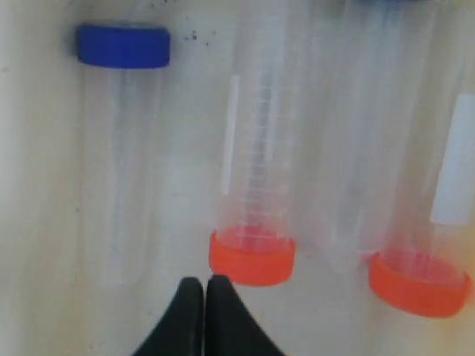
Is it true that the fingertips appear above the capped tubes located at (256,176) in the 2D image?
no

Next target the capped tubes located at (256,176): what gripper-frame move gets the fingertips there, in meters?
right: 0.023; up: 0.013; forward: 0.078

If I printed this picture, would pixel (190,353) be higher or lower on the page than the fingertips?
lower

